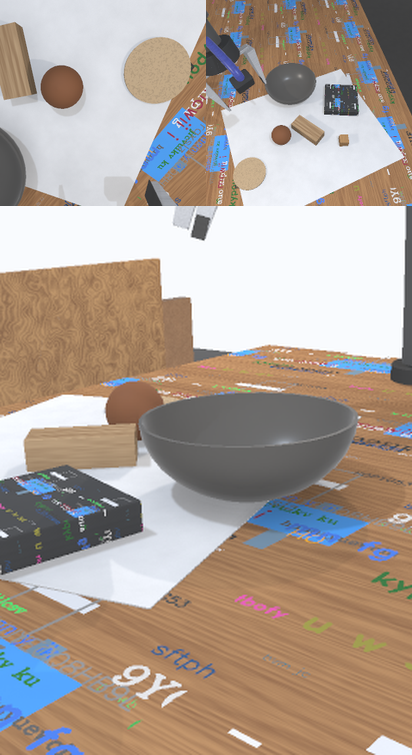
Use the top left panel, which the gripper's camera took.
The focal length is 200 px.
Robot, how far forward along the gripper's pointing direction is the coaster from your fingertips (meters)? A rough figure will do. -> 0.18m
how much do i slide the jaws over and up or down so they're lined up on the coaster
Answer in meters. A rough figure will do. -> right 0.12m, up 0.02m
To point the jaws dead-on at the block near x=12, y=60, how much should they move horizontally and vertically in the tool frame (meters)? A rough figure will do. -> left 0.07m, up 0.03m
